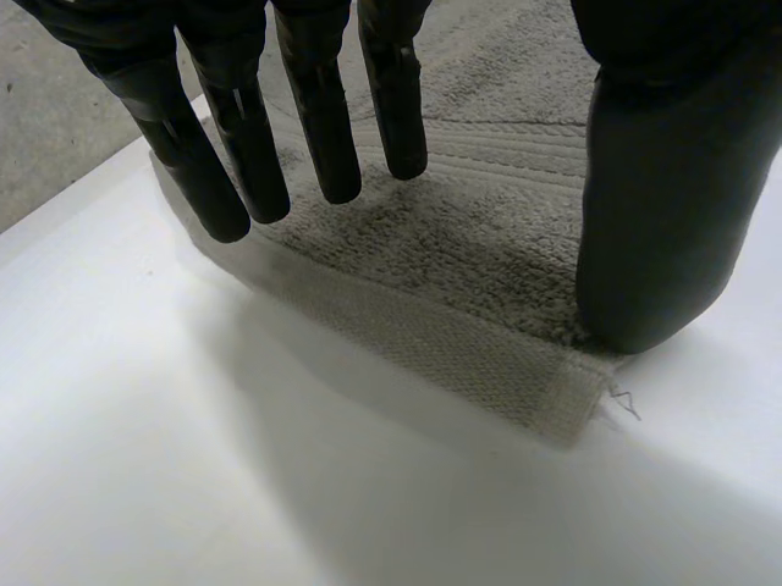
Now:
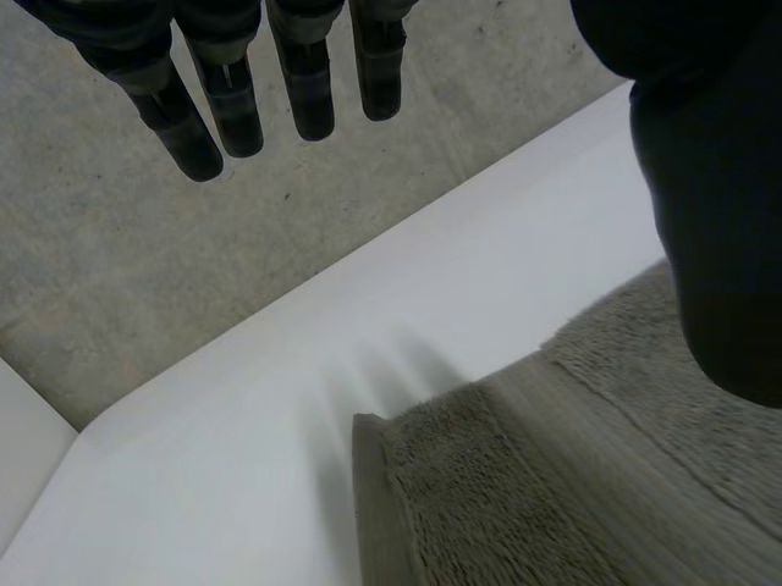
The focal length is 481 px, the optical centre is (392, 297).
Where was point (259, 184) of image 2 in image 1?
out of view
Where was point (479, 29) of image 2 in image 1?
out of view
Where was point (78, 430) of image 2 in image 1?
out of view
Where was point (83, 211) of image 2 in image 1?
out of view
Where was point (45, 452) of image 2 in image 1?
out of view
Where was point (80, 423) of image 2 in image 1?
out of view
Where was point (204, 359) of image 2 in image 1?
out of view
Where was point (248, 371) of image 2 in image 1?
out of view
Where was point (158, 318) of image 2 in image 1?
out of view
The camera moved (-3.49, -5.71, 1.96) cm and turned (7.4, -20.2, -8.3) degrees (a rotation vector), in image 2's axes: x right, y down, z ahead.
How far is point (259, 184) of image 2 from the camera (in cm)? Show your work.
Same point in image 1: out of view, so can't triangulate
Depth by eye ≈ 55.9 cm
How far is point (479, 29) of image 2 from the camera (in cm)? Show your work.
Same point in image 1: out of view, so can't triangulate
Depth by eye ≈ 58.4 cm
